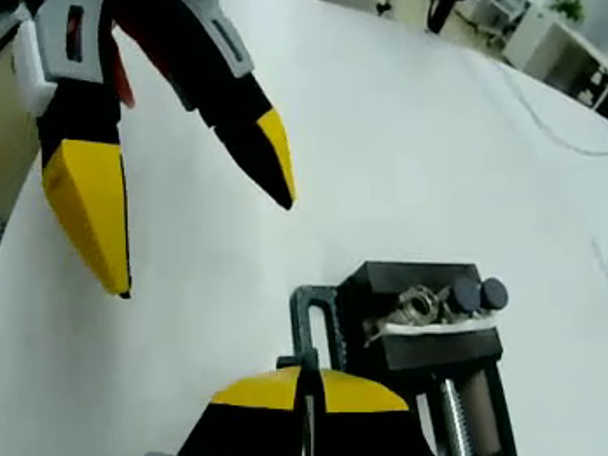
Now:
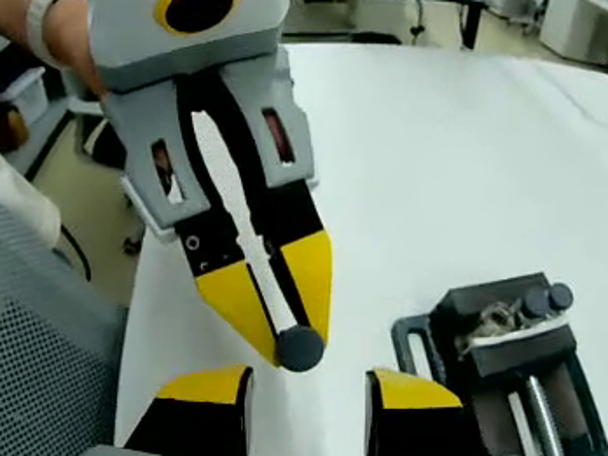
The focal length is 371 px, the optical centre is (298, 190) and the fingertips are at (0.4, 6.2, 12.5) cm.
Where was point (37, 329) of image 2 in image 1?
out of view
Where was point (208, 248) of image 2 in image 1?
[85, 120]
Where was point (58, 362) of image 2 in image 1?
out of view
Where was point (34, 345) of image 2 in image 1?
out of view
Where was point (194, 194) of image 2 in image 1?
[91, 64]
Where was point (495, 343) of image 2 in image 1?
[411, 333]
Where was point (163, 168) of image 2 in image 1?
[70, 32]
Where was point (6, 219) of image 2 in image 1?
out of view
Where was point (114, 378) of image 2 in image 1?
out of view
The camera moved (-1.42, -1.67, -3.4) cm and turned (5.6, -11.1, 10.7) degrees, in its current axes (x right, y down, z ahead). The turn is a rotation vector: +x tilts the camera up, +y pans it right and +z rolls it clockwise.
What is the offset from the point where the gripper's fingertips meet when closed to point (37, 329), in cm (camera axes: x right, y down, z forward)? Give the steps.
Same point in image 1: out of view, so can't triangulate
Depth ≈ 18.0 cm
Right of the camera ≈ -16.5 cm
Down from the camera ≈ 8.8 cm
From the fingertips = (right, down, depth) - fingertips = (-16.5, 8.8, 18.0) - (0.4, 6.2, 12.5) = (-16.9, 2.6, 5.5) cm
Between the fingers? no
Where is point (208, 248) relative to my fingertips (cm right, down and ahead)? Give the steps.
Same point in image 1: (85, 120)
Lens distortion: too large to triangulate
Depth ≈ 13.5 cm
Right of the camera ≈ -3.4 cm
Down from the camera ≈ 2.2 cm
From the fingertips = (right, down, depth) - fingertips = (-3.4, 2.2, 13.5) - (0.4, 6.2, 12.5) = (-3.8, -4.0, 1.0) cm
Between the fingers? no
